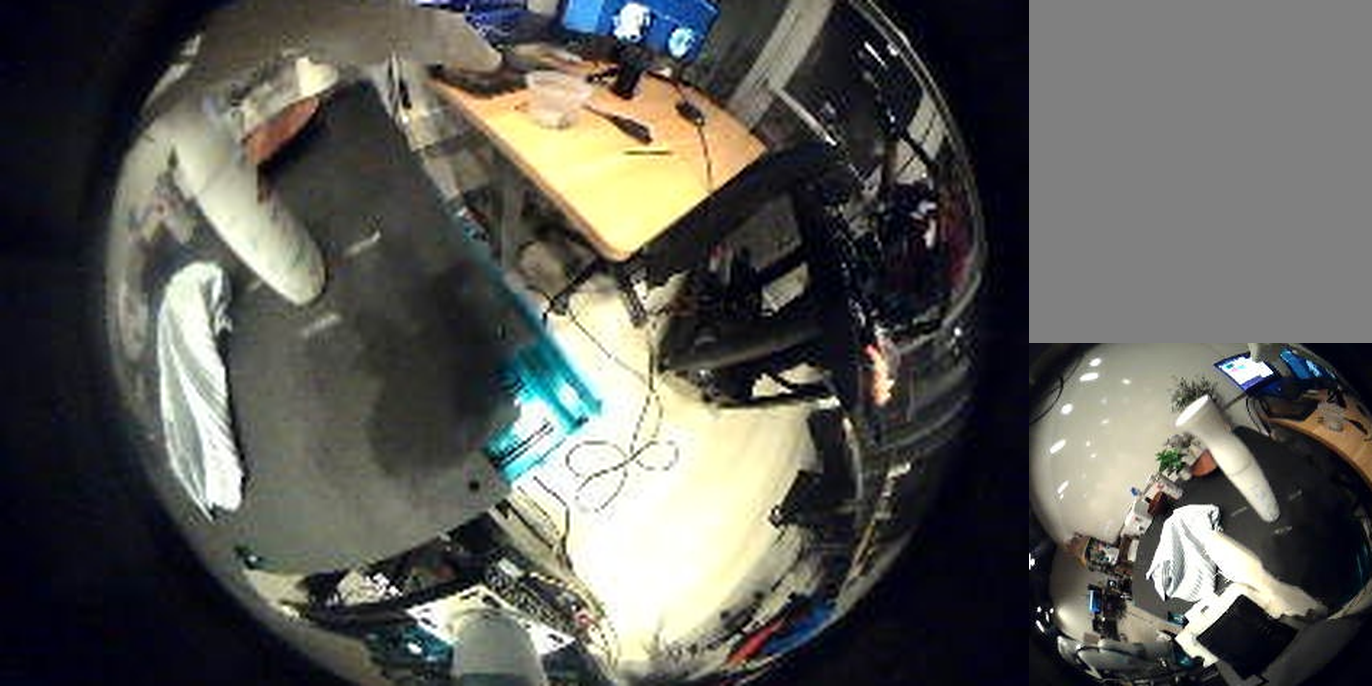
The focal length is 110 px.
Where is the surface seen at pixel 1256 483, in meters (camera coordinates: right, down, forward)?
(0.090, -0.049, 0.157)

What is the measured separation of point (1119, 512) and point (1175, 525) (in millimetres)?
1155

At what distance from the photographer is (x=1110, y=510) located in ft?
3.665

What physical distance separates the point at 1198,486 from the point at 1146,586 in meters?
0.614

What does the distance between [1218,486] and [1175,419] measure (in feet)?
1.852

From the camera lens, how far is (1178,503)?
621mm

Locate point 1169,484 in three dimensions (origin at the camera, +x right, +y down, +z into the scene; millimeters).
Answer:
(-171, -164, 580)

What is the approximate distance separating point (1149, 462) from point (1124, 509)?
0.723 metres

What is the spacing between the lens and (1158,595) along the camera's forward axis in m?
0.397

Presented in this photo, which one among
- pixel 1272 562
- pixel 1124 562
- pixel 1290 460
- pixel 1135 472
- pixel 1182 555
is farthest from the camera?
pixel 1124 562

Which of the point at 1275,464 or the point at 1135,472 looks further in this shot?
the point at 1135,472

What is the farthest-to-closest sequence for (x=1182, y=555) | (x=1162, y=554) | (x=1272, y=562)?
(x=1162, y=554)
(x=1182, y=555)
(x=1272, y=562)

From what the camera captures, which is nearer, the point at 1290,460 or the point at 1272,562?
the point at 1272,562

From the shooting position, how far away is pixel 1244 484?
0.161 metres

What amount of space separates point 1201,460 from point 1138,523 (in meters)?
0.649

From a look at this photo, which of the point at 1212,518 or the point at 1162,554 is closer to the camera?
the point at 1212,518

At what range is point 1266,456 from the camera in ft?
1.006

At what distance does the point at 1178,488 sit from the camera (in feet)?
2.027

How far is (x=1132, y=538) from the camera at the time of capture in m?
1.482

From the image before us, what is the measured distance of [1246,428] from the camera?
0.468 metres

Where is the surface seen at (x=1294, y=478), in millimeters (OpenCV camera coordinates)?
(243, -93, 215)

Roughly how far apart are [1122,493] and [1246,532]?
1.184m

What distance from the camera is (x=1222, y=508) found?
0.359 metres
